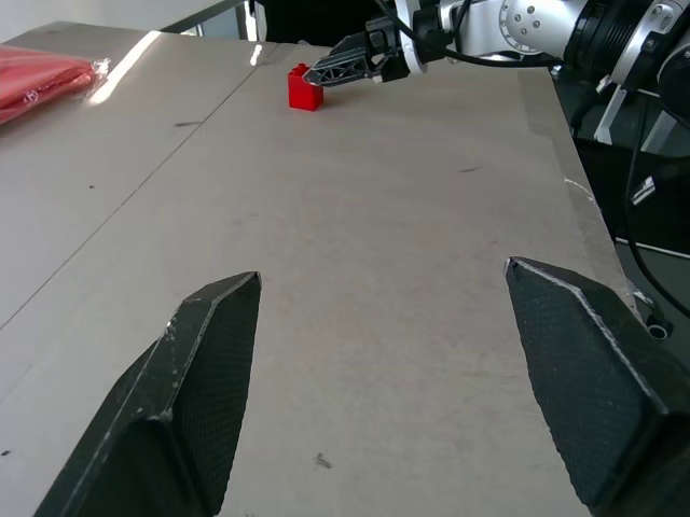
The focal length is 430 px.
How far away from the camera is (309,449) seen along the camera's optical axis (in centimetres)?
20.0

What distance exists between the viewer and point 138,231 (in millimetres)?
322

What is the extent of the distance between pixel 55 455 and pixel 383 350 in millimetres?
169

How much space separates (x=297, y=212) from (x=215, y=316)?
0.881ft

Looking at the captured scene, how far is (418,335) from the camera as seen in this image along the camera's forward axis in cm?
24.8

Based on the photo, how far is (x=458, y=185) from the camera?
1.192ft

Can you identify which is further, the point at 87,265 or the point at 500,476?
the point at 87,265

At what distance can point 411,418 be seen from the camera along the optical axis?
0.692ft

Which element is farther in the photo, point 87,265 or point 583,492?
point 87,265

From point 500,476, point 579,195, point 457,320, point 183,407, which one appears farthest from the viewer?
point 579,195

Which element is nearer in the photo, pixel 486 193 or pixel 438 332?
pixel 438 332

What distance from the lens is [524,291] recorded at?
94 millimetres

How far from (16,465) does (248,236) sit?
0.18m

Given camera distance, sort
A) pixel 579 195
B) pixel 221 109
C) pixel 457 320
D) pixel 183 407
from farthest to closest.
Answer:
pixel 221 109 > pixel 579 195 > pixel 457 320 > pixel 183 407

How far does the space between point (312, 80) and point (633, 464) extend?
1.462 ft

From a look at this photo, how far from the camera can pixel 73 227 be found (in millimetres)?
326

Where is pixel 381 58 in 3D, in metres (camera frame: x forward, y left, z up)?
(0.417, -0.035, 0.200)

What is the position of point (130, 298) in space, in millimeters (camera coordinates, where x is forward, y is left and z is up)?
(271, 138, -25)

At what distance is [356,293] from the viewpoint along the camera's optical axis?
27.3cm

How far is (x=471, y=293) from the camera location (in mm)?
273

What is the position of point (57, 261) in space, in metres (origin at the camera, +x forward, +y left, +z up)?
(0.298, 0.204, -0.001)

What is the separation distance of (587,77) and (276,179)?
0.28 metres

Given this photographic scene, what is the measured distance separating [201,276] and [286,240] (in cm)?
6.5
